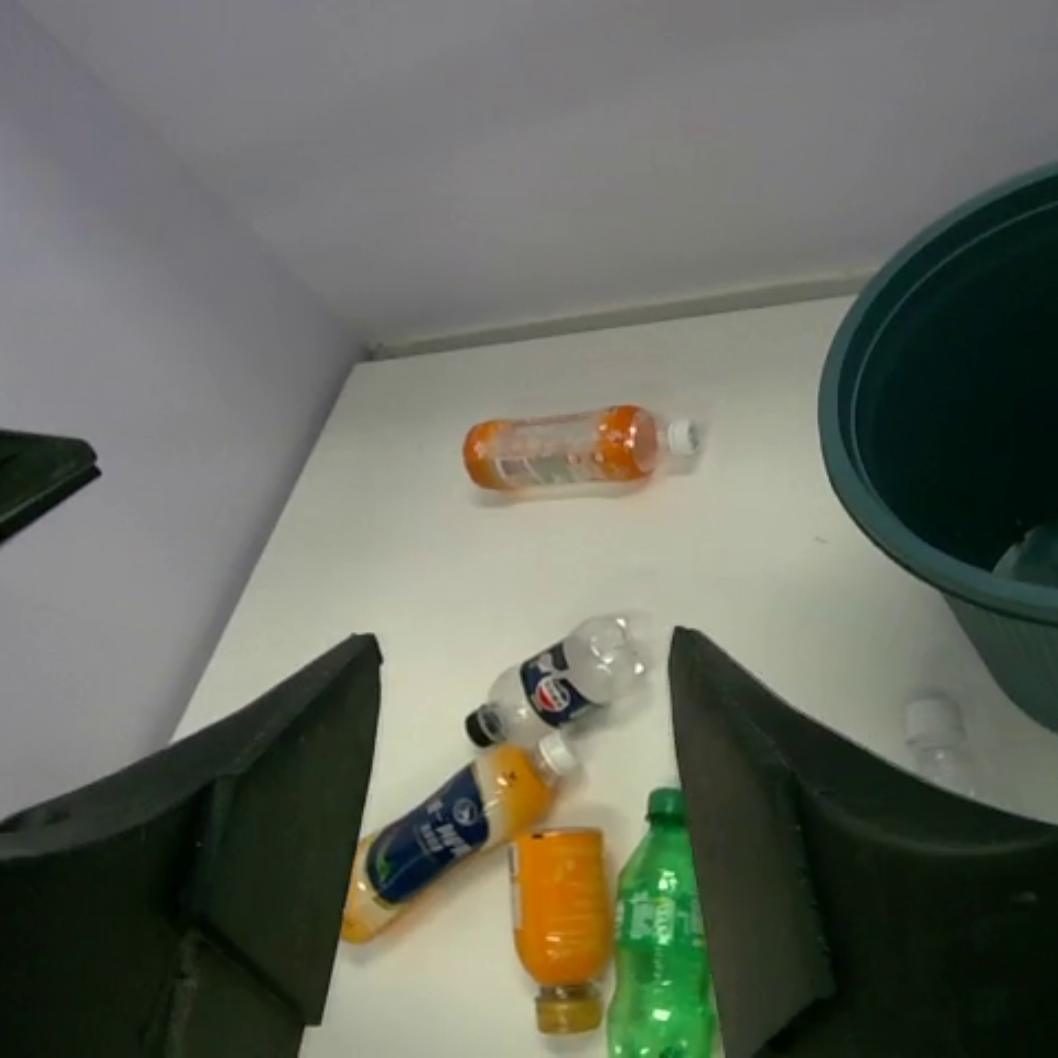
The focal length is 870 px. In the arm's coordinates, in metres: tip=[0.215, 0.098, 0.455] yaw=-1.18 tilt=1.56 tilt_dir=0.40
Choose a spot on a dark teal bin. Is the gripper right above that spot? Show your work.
Dark teal bin: pixel (1039, 386)
Spot straight below the gripper: (966, 1033)
Gap right in the picture ≈ 0.139 m
Gap up in the picture ≈ 0.272 m
Picture right, in the arm's axes = (cos(yaw), sin(yaw)) = (cos(-1.18), sin(-1.18)) = (0.381, -0.925)
Picture up, in the arm's axes = (-sin(yaw), cos(yaw)) = (0.925, 0.381)
Move = gap right * picture right + gap up * picture up = 0.139 * (0.381, -0.925) + 0.272 * (0.925, 0.381) = (0.305, -0.025) m
New position = tip + move = (0.215, 0.098) + (0.305, -0.025) = (0.520, 0.073) m
Length of the move = sqrt(0.305^2 + (-0.025)^2) = 0.306 m
Lined up (within 0.02 m)? 0.306 >= 0.02, so no
